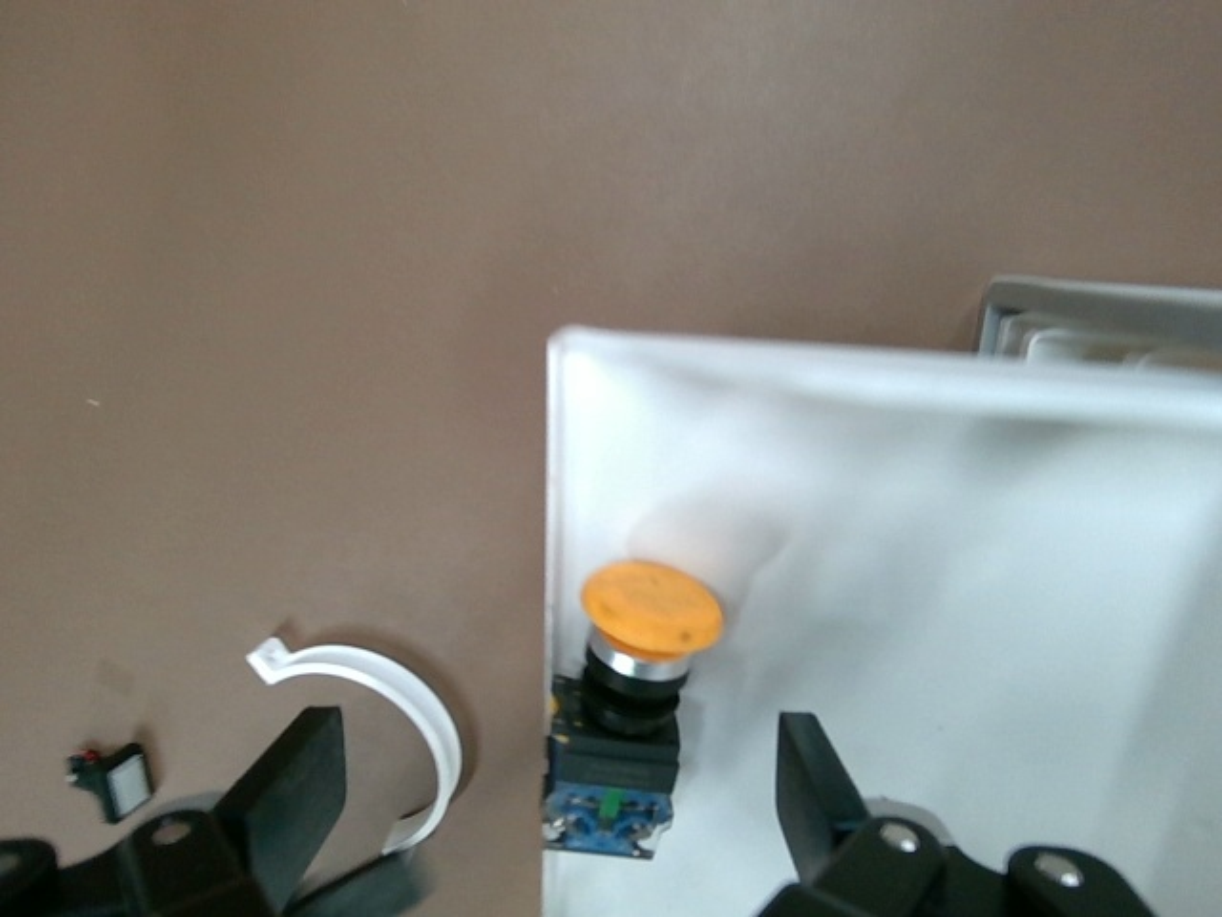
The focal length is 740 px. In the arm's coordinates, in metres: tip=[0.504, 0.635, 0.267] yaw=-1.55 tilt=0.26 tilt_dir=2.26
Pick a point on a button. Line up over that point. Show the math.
Button: pixel (632, 717)
Going straight down, the gripper lands at: (603, 644)
Error right in the image ~ 0.007 m
Error up in the image ~ -0.024 m
Image right, in the arm's axes = (cos(yaw), sin(yaw)) = (cos(-1.55), sin(-1.55)) = (0.021, -1.000)
Image up, in the arm's axes = (-sin(yaw), cos(yaw)) = (1.000, 0.021)
Move = error right * image right + error up * image up = 0.007 * (0.021, -1.000) + (-0.024) * (1.000, 0.021) = (-0.024, -0.008) m
New position = tip + move = (0.504, 0.635) + (-0.024, -0.008) = (0.480, 0.627) m
Distance to move = sqrt((-0.024)**2 + (-0.008)**2) = 0.025 m
Already lined up (within 0.02 m)? 0.025 >= 0.02, so no
